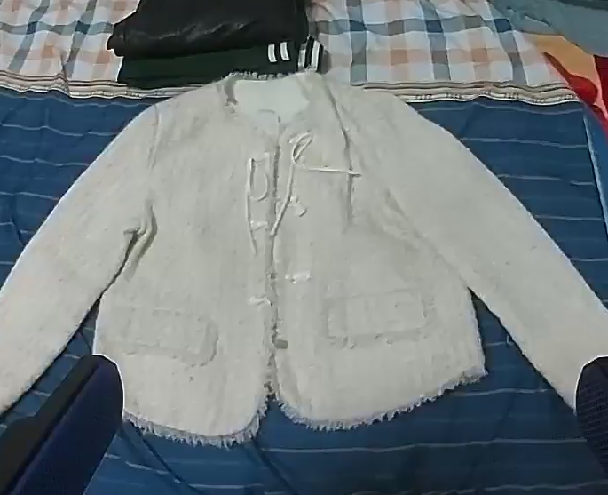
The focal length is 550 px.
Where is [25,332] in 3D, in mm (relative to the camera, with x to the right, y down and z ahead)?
(-389, 124, 687)

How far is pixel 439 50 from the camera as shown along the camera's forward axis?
32.20 inches

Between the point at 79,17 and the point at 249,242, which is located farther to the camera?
the point at 79,17

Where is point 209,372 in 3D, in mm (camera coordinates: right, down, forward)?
(-117, 154, 653)

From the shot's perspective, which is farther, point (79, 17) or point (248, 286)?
point (79, 17)

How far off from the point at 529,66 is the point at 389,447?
0.616m

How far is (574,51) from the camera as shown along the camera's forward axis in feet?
2.673

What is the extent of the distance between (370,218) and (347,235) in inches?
1.58

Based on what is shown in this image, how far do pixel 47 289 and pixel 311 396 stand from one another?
39.7cm

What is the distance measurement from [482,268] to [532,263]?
0.228ft

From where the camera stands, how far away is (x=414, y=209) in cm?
71.1

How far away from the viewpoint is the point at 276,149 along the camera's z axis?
77.4 centimetres

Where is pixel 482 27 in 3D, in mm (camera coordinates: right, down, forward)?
(293, -363, 819)

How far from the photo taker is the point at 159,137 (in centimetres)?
78.7

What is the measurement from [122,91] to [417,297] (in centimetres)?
57.3

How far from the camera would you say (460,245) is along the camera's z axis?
68.5cm

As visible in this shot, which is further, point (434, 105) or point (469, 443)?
point (434, 105)

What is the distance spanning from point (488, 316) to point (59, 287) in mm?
573

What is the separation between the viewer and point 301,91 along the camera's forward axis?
0.801 meters

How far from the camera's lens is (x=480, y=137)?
2.472 feet

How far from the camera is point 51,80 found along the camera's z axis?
86.8cm
